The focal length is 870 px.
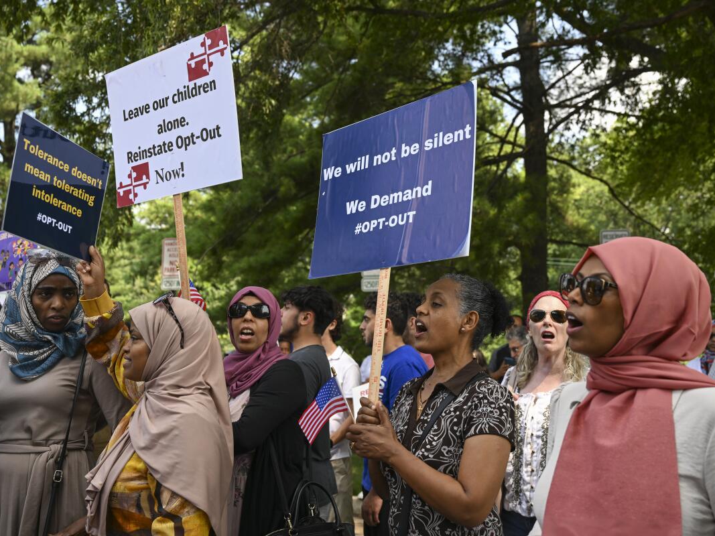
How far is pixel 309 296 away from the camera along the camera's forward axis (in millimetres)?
5507

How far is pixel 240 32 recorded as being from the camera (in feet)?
48.1

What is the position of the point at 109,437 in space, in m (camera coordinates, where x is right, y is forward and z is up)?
(-1.35, 4.76, -0.92)

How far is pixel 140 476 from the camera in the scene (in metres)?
3.64

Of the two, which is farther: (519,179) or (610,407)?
(519,179)

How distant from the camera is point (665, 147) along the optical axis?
11.3 meters

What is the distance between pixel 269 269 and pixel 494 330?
9.12 m

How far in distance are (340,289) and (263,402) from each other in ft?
29.0

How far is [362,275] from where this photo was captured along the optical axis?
11688 mm

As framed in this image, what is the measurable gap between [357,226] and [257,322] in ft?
3.14

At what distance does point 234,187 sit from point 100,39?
4811 millimetres

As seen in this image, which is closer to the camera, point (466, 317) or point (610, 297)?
point (610, 297)

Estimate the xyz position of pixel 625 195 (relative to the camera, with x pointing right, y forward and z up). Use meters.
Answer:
(4.02, 12.91, 1.09)

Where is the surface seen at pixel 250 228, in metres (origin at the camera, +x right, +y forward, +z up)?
(-1.63, 13.19, 0.60)

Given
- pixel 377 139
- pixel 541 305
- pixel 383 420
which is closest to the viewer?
pixel 383 420

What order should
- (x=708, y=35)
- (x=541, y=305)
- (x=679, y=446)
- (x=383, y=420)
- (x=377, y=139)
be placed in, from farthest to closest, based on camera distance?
(x=708, y=35), (x=541, y=305), (x=377, y=139), (x=383, y=420), (x=679, y=446)

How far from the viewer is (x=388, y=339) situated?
22.2 ft

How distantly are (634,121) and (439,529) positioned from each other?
11.2 metres

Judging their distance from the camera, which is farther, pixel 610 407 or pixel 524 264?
pixel 524 264

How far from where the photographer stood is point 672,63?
9.86 m

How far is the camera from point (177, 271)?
12326mm

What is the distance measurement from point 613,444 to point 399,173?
1.81 metres

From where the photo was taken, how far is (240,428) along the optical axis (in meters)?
3.97
